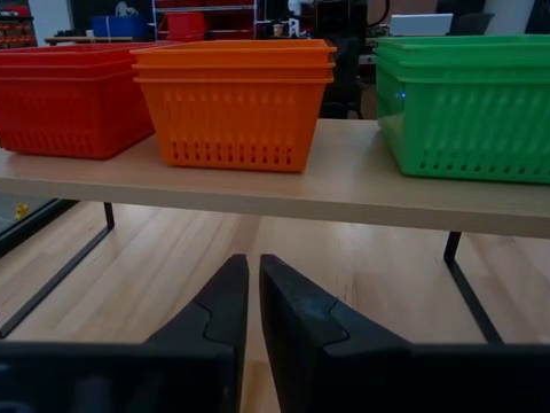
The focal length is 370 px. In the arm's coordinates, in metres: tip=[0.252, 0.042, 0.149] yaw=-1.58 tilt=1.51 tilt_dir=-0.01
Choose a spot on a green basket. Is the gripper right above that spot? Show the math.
Green basket: pixel (482, 95)
Spot straight below the gripper: below the image
Gap right in the image ≈ 0.124 m
Gap up in the image ≈ 0.105 m
Image right, in the arm's axes = (cos(yaw), sin(yaw)) = (cos(-1.58), sin(-1.58)) = (-0.009, -1.000)
Image up, in the arm's axes = (-sin(yaw), cos(yaw)) = (1.000, -0.009)
Move = gap right × image right + gap up × image up = 0.124 × (-0.009, -1.000) + 0.105 × (1.000, -0.009) = (0.104, -0.125) m
New position = tip + move = (0.252, 0.042) + (0.104, -0.125) = (0.356, -0.083) m
Distance to move = √(0.104² + (-0.125)²) = 0.163 m
Lined up (within 0.02 m)? 0.163 ≥ 0.02, so no
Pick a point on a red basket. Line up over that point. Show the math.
Red basket: pixel (78, 118)
Spot straight below the gripper: below the image
Gap right in the image ≈ -0.106 m
Gap up in the image ≈ 0.156 m
Image right, in the arm's axes = (cos(yaw), sin(yaw)) = (cos(-1.58), sin(-1.58)) = (-0.009, -1.000)
Image up, in the arm's axes = (-sin(yaw), cos(yaw)) = (1.000, -0.009)
Move = gap right × image right + gap up × image up = -0.106 × (-0.009, -1.000) + 0.156 × (1.000, -0.009) = (0.157, 0.105) m
New position = tip + move = (0.252, 0.042) + (0.157, 0.105) = (0.409, 0.147) m
Distance to move = √(0.157² + 0.105²) = 0.189 m
Lined up to begin with (within 0.02 m)? 0.189 ≥ 0.02, so no
